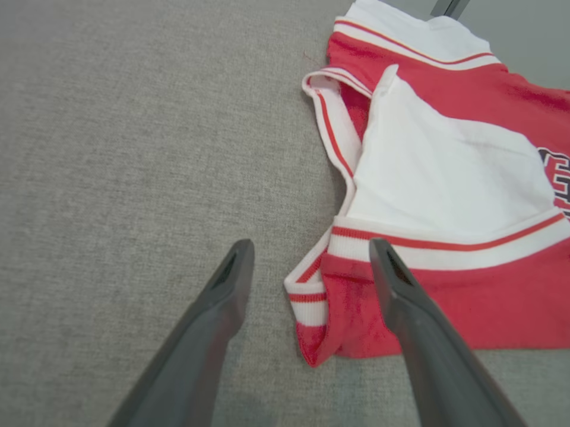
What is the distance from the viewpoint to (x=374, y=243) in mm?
96

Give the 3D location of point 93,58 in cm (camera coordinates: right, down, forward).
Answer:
(-10.8, -8.8, 17.2)

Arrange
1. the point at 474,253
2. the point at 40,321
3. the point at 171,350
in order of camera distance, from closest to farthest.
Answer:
1. the point at 171,350
2. the point at 40,321
3. the point at 474,253

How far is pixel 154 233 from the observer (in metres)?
0.132

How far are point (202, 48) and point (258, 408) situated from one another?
0.200m

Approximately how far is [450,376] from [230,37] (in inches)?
8.85

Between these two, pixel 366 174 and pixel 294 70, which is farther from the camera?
pixel 294 70

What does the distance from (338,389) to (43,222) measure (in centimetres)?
13.8

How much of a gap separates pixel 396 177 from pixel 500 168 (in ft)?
0.248

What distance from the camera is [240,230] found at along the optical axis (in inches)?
5.41

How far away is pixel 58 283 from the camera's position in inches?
4.68

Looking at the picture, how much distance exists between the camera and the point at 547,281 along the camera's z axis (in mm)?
144

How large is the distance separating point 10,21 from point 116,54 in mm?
71

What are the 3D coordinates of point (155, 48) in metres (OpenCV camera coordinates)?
(-0.079, -0.101, 0.184)

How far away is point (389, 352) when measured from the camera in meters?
0.124

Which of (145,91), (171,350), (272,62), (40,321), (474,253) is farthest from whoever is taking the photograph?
(272,62)

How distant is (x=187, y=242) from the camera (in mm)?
132

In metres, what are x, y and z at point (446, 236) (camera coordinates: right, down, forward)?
(0.076, 0.011, 0.132)

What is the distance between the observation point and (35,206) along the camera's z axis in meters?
0.129

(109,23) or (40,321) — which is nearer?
(40,321)

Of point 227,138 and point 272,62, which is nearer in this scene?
point 227,138

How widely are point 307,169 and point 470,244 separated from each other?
91mm

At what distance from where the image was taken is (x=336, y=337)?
0.116m
